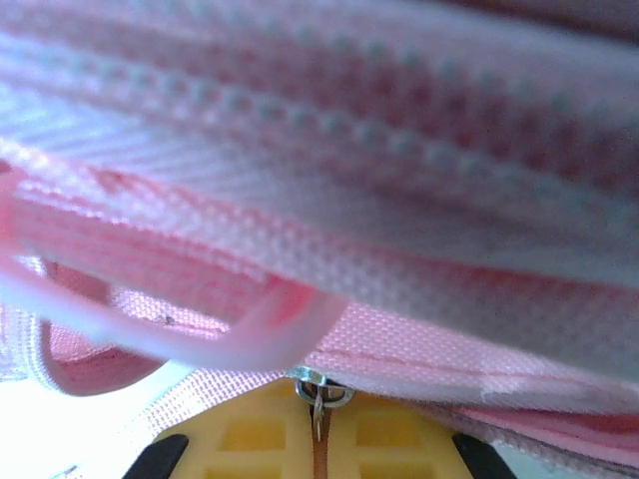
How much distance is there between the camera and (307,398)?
0.247 ft

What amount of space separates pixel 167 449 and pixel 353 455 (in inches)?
1.12

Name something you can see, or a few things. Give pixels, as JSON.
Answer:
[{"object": "pink fabric", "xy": [399, 299]}]

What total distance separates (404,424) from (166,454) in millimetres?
39

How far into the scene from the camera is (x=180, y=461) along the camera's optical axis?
5.7 cm

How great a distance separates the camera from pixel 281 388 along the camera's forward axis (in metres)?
0.080

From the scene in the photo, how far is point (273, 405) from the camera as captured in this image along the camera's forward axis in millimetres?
74

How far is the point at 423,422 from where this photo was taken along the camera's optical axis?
6.7 centimetres

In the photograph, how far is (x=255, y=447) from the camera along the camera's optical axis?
2.43 inches

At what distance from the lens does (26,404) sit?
0.111 meters

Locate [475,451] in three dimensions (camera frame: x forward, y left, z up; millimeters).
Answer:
(58, -23, -31)

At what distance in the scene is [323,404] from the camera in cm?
7.5

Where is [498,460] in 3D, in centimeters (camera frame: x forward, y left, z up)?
(5.6, -2.6, -3.2)
